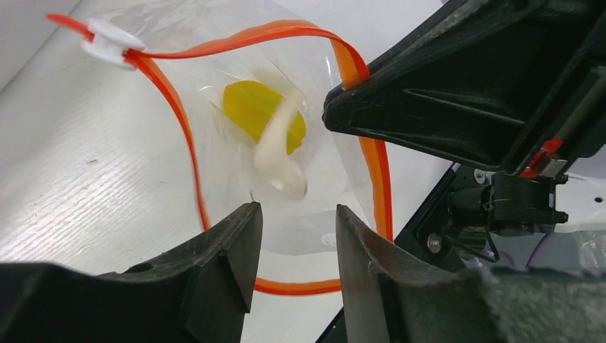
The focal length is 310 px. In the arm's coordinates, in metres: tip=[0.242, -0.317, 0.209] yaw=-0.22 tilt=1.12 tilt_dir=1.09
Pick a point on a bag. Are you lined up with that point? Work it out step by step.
Bag: at (232, 83)
Where the gripper would land if lowered vertically: (214, 219)
Gap right in the image ≈ 0.009 m
Gap up in the image ≈ 0.149 m
Image right, in the arm's axes = (cos(yaw), sin(yaw)) = (cos(-0.22), sin(-0.22)) = (0.976, -0.218)
Image up, in the arm's axes = (-sin(yaw), cos(yaw)) = (0.218, 0.976)
Move = gap right × image right + gap up × image up = 0.009 × (0.976, -0.218) + 0.149 × (0.218, 0.976) = (0.041, 0.143) m
New position = tip + move = (0.242, -0.317) + (0.041, 0.143) = (0.283, -0.174) m
Distance to move = √(0.041² + 0.143²) = 0.149 m
Lined up (within 0.02 m)? 0.149 ≥ 0.02, so no
